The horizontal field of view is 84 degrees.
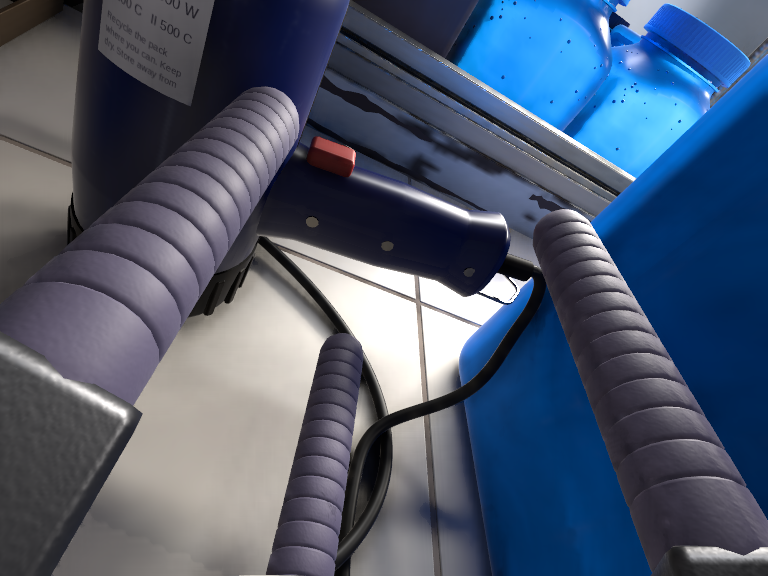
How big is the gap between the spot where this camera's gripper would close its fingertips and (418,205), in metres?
0.040

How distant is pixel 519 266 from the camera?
0.200 meters

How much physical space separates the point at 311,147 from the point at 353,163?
0.017m

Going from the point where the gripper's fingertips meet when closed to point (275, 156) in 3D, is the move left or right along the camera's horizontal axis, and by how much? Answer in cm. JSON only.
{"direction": "left", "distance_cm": 2.6}

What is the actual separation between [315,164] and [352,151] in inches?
0.64

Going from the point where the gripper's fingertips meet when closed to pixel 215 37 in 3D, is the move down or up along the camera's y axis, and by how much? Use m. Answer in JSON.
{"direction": "up", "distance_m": 0.048}

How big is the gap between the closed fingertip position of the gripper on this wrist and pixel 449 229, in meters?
0.046

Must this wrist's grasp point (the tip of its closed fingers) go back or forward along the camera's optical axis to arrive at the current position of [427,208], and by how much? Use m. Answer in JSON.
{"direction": "forward", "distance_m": 0.035}

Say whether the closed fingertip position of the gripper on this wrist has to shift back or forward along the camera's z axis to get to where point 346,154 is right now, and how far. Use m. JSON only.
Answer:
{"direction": "forward", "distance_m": 0.024}

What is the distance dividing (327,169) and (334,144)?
1.1 centimetres

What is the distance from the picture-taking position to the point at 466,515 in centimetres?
20.3

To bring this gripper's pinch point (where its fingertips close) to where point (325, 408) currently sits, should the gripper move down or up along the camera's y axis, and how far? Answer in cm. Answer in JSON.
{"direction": "down", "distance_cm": 5.4}

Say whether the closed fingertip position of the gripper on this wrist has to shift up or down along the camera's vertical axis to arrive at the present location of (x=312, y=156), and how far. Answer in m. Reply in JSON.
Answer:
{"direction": "up", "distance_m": 0.033}

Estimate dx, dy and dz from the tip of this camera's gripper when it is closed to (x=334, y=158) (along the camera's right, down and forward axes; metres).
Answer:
(-0.021, -0.033, 0.021)

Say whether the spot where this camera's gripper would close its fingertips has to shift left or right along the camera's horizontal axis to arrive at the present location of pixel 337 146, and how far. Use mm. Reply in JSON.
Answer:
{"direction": "left", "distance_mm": 21}

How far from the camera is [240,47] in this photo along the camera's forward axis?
0.366ft

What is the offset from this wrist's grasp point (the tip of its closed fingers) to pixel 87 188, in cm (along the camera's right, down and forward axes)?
(-10.2, -1.7, 0.3)

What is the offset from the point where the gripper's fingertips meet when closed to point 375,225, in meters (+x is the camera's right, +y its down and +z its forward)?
(-0.006, -0.009, 0.031)

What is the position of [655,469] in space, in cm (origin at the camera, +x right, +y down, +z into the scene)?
(4.1, 2.8, 6.5)

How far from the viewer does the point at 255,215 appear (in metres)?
0.162
